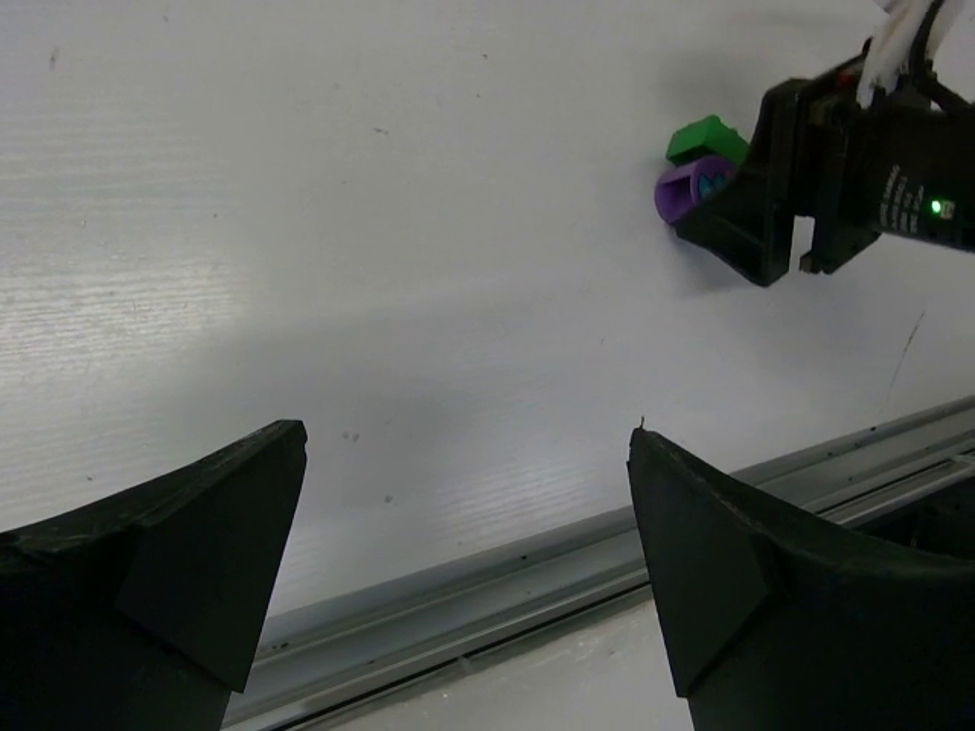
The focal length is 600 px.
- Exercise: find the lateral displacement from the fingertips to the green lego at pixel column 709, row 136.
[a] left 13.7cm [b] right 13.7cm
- b
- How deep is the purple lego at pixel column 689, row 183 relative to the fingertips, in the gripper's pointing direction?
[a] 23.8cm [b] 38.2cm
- a
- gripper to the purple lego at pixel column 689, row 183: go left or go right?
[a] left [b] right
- b
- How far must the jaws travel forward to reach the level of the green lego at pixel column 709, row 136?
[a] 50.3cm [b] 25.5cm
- b
